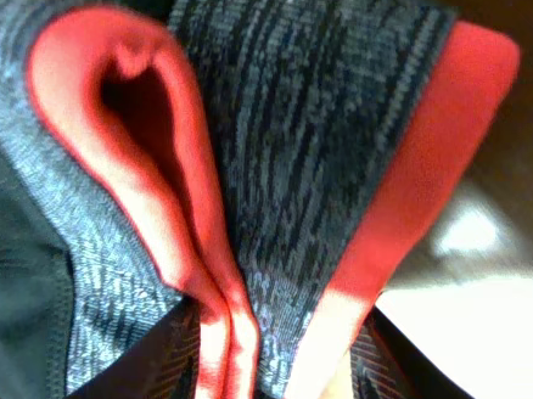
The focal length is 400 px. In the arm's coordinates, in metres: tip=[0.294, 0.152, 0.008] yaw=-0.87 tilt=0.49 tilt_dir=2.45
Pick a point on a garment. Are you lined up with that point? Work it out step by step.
Garment: pixel (315, 169)
Where the gripper would land: (274, 329)
Offset right in the image ≈ 0.006 m
Offset up in the image ≈ 0.041 m
Image right, in the arm's axes = (cos(yaw), sin(yaw)) = (cos(-0.87), sin(-0.87)) = (0.645, -0.764)
Image up, in the arm's axes = (-sin(yaw), cos(yaw)) = (0.764, 0.645)
Move = offset right · image right + offset up · image up = 0.006 · (0.645, -0.764) + 0.041 · (0.764, 0.645) = (0.035, 0.022) m
Goal = tip + move = (0.294, 0.152) + (0.035, 0.022) = (0.329, 0.174) m
Distance to move = √(0.035² + 0.022²) = 0.041 m
Lined up (within 0.02 m)? 0.041 ≥ 0.02, so no
